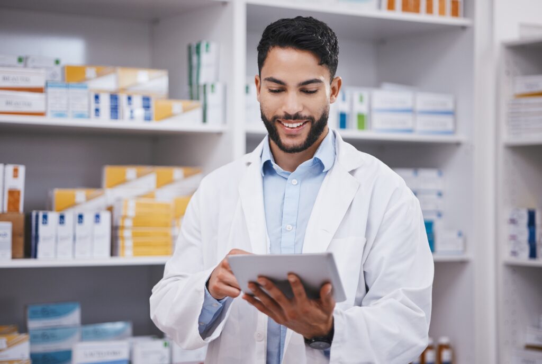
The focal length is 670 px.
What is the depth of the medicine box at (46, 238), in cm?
251.2
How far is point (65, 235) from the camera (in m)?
2.541
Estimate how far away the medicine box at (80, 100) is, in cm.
259.6
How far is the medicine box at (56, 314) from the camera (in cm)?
264.1
